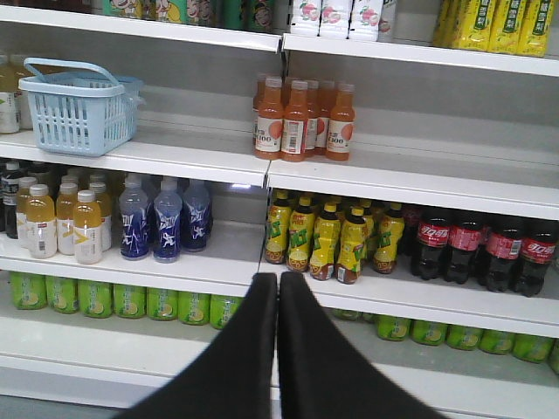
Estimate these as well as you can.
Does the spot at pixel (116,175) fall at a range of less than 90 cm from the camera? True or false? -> False.
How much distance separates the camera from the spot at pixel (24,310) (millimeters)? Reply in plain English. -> From where the picture was taken, the spot at pixel (24,310) is about 1301 mm away.
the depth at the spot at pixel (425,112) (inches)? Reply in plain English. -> The camera is separated from the spot at pixel (425,112) by 49.5 in.
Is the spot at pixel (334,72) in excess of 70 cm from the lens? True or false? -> True.
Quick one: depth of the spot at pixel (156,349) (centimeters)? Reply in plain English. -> Relative to the camera, the spot at pixel (156,349) sits at a depth of 121.0 cm.
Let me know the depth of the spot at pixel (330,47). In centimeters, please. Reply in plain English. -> The depth of the spot at pixel (330,47) is 86.8 cm.
